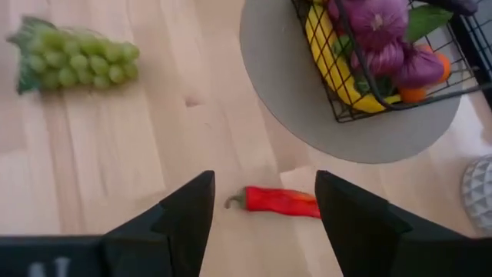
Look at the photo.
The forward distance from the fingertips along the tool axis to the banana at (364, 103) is 236 millimeters.
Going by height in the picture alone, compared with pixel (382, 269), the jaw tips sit higher.
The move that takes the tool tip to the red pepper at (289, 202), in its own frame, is 42 millimeters right, 117 millimeters down and 153 millimeters forward.
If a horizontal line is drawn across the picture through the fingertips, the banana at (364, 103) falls above it.
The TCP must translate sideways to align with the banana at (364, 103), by 150 millimeters right.
